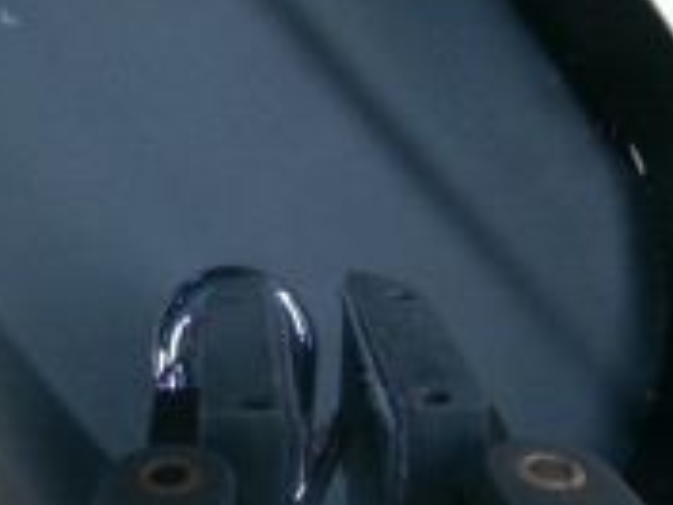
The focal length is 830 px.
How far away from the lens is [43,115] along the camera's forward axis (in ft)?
0.552

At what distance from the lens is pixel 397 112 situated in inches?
7.25

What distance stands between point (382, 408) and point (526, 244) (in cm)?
11.2

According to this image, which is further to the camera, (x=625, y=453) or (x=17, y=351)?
(x=625, y=453)

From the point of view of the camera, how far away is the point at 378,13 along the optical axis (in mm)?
185

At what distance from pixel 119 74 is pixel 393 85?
0.193ft

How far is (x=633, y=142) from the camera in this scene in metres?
0.191

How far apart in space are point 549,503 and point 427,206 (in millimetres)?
120

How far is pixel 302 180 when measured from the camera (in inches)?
7.04

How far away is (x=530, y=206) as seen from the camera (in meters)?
0.188

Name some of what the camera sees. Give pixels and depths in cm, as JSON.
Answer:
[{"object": "tray floor", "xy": [58, 51], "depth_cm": 17.0}]

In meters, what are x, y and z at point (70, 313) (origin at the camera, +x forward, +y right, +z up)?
(0.166, -0.055, -0.013)

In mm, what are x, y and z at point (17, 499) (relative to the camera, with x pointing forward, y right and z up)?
(161, -66, -51)

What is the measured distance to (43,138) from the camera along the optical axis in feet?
0.551

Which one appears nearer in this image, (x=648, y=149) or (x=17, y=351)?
(x=17, y=351)

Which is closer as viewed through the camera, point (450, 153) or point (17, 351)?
point (17, 351)

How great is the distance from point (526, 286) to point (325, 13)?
0.242ft

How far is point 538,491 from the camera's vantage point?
0.069 m
